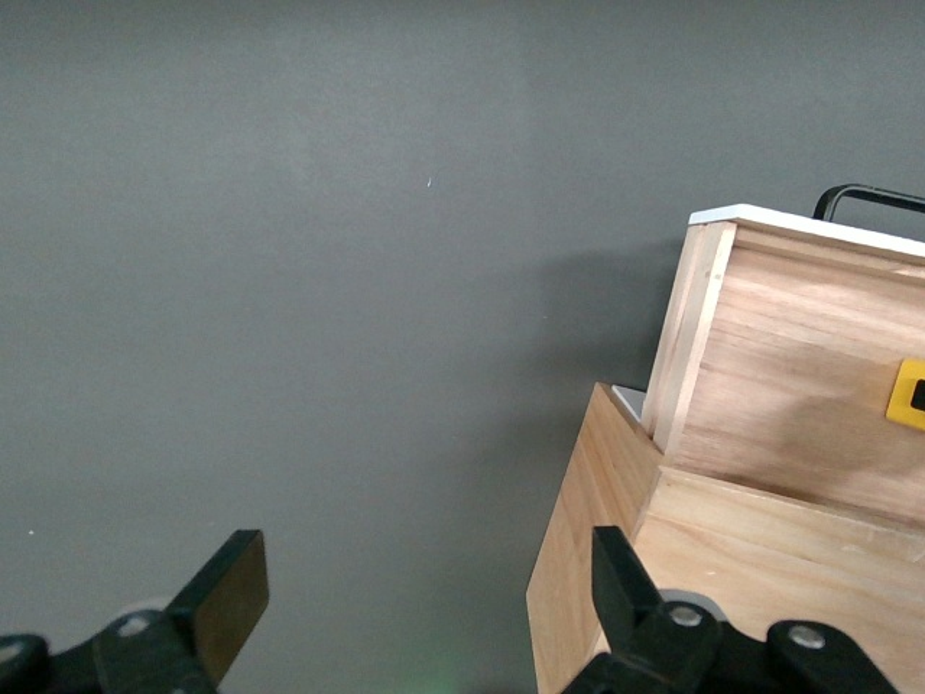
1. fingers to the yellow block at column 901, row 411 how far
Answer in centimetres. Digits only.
43.4
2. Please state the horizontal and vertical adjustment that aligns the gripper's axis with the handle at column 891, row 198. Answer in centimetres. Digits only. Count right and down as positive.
[30.3, -14.9]
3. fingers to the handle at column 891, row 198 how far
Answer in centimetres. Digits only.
41.1
